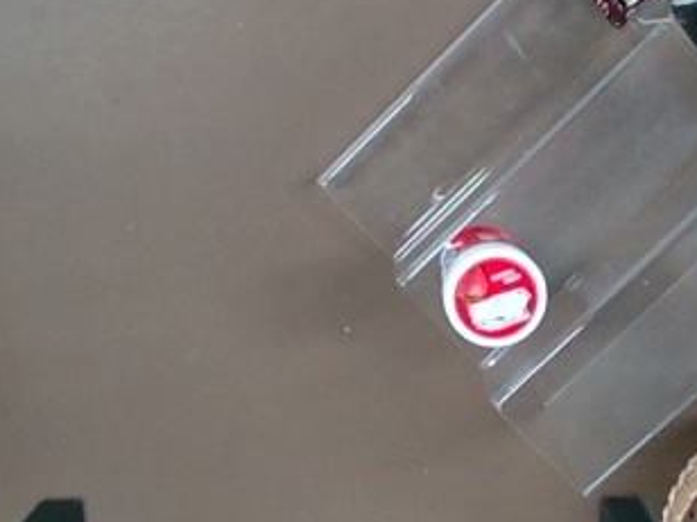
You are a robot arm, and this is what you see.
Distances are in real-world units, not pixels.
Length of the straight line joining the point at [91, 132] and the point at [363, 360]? approximately 24.8 centimetres
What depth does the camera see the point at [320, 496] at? approximately 67.3 centimetres
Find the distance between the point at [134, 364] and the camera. approximately 66.2 centimetres
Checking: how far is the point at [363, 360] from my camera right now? approximately 64.9 centimetres
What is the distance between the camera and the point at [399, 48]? approximately 59.9 centimetres
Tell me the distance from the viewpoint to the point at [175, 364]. approximately 65.9 centimetres
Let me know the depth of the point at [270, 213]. approximately 63.1 centimetres
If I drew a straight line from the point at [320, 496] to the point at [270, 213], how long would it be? approximately 21.2 centimetres
